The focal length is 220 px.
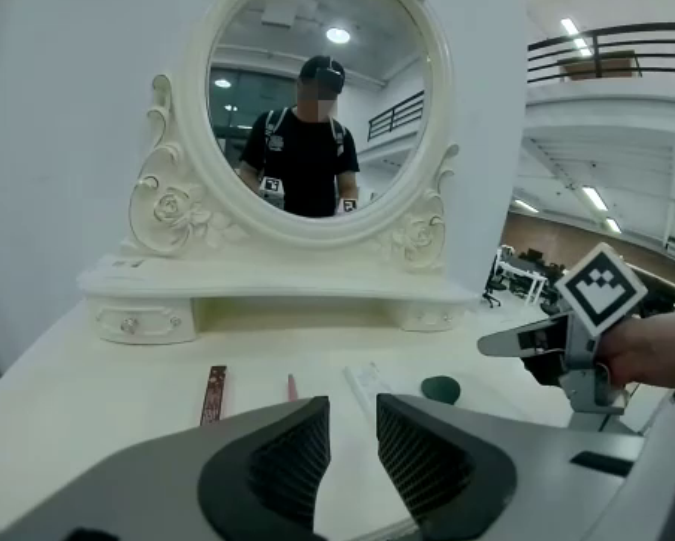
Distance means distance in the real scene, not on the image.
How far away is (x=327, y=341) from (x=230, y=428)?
320 mm

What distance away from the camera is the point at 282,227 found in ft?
1.337

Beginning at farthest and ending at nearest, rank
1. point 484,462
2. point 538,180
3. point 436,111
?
point 538,180
point 436,111
point 484,462

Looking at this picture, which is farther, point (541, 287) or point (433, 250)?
point (541, 287)

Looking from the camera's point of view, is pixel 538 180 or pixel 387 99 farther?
pixel 387 99

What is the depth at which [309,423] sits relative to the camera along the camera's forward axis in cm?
7.7

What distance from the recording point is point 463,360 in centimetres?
36.3

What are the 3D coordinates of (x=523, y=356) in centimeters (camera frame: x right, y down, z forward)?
(20.5, 9.1, 19.4)

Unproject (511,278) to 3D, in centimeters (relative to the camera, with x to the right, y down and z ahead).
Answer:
(365.8, 11.3, 402.7)

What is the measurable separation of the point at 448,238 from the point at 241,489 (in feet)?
1.988

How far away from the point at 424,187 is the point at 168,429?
588 mm

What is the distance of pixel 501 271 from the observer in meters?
4.150

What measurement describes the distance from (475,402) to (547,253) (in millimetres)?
5717

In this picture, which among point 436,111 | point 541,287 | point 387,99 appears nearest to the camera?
point 436,111

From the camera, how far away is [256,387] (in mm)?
251

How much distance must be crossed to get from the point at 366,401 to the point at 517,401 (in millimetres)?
251

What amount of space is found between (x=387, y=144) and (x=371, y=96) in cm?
135.1

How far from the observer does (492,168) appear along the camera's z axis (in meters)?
0.552

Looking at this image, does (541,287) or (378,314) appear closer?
(378,314)

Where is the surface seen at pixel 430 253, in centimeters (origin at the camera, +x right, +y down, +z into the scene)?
(22.9, -4.5, 53.0)

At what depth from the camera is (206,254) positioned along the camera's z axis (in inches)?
15.32

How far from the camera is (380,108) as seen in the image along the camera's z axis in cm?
476.4

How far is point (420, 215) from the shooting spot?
1.623ft
